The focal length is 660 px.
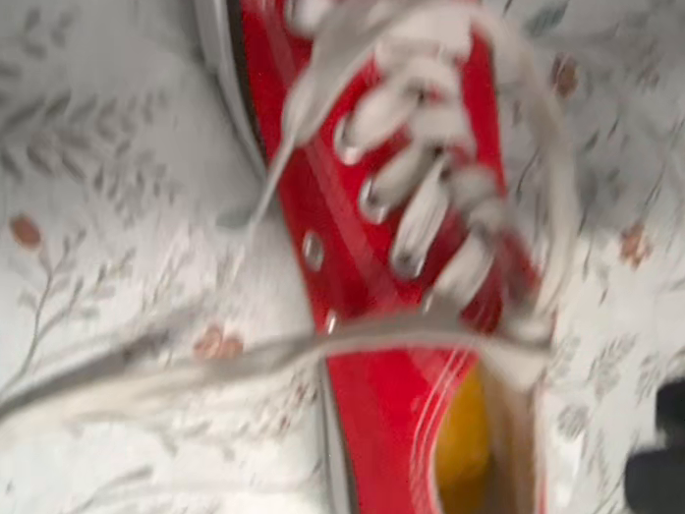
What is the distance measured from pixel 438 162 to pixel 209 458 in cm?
11.1

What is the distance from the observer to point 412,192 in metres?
0.165

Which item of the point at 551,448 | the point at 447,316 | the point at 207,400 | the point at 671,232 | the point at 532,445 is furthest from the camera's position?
the point at 671,232

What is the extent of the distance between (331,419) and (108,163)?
0.097 meters

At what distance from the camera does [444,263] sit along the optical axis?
0.532 ft

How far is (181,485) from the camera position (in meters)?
0.206

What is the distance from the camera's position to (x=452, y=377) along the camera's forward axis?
164 mm

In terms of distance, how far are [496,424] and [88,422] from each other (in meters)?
0.116

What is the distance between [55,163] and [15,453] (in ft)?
0.244

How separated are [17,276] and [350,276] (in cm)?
9.1

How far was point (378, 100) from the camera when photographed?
162mm

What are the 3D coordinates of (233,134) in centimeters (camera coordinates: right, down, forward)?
(-3.3, -3.6, 20.4)

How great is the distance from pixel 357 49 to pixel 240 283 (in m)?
0.082

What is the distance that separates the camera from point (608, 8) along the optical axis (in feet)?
0.861

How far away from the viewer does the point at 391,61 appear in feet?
0.542

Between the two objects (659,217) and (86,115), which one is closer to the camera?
(86,115)

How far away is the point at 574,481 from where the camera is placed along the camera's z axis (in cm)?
26.9

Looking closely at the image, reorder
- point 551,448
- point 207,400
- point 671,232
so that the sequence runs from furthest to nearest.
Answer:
point 671,232
point 551,448
point 207,400

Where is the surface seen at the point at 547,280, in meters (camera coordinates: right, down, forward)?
(0.052, 0.005, 0.164)

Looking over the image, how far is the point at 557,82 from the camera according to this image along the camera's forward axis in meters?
0.253

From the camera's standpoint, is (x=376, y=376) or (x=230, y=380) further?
(x=230, y=380)

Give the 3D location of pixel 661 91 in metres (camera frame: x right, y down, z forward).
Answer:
(0.139, -0.067, 0.277)

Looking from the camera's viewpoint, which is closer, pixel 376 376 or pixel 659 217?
pixel 376 376
